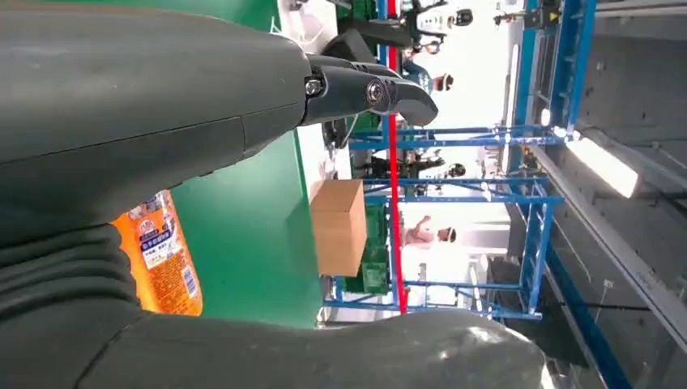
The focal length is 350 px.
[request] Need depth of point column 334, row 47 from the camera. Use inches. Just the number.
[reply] 40.2
